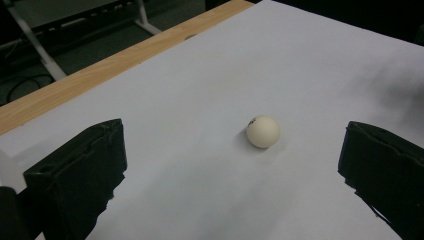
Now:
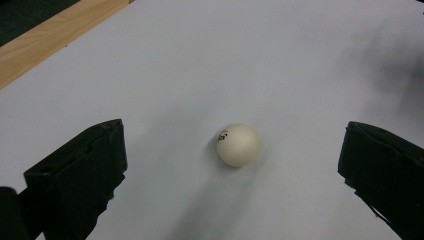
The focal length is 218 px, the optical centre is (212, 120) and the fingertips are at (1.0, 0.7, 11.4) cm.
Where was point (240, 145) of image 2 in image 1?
[264, 129]
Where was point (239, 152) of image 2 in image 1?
[263, 134]
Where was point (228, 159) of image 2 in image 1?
[254, 140]
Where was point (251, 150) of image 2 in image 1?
[273, 134]
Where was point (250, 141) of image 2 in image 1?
[272, 127]
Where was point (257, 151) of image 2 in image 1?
[277, 136]
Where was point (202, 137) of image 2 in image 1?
[235, 128]
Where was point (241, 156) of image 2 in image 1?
[264, 137]
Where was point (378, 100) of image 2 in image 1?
[383, 113]
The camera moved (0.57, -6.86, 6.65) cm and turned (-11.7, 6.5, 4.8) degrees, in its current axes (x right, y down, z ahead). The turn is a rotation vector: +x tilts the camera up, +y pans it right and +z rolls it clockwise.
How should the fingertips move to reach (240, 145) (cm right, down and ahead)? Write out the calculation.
Match in image 1: (264, 129)
Lens distortion: small
Without the rotation = (264, 129) rotated by (11.7, -6.5, -4.8) degrees = (238, 81)
Shift in y = 81 - 145 = -64 px
Pixels from centre = 81 - 120 = -39 px
Depth = (focal length · move down - pixels from centre · move ahead) / shift = (218 · (-6.86) - (-39) · 6.65) / (-64) = (-1495.48 - (-259.35)) / (-64) = -1236.13 / (-64) = 19.3 cm
Right of the camera = (x - centre x) · depth / focal length = (240 - 212) · 19.3 / 218 = 2.5 cm
Down from the camera = (y - centre y) · depth / focal length = (145 - 120) · 19.3 / 218 = 2.2 cm
From the fingertips = (right, down, depth) - fingertips = (2.5, 2.2, 19.3) - (1.0, 0.7, 11.4) = (1.5, 1.5, 7.9) cm
Between the fingers? no
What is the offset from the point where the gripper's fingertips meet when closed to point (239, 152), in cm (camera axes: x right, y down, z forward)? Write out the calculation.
Match in image 1: (263, 134)
Lens distortion: small
Without the rotation = (263, 134) rotated by (11.7, -6.5, -4.8) degrees = (237, 86)
Shift in y = 86 - 152 = -66 px
Pixels from centre = 86 - 120 = -34 px
Depth = (focal length · move down - pixels from centre · move ahead) / shift = (218 · (-6.86) - (-34) · 6.65) / (-66) = (-1495.48 - (-226.1)) / (-66) = -1269.38 / (-66) = 19.2 cm
Right of the camera = (x - centre x) · depth / focal length = (239 - 212) · 19.2 / 218 = 2.4 cm
Down from the camera = (y - centre y) · depth / focal length = (152 - 120) · 19.2 / 218 = 2.8 cm
From the fingertips = (right, down, depth) - fingertips = (2.4, 2.8, 19.2) - (1.0, 0.7, 11.4) = (1.4, 2.1, 7.8) cm
Between the fingers? no
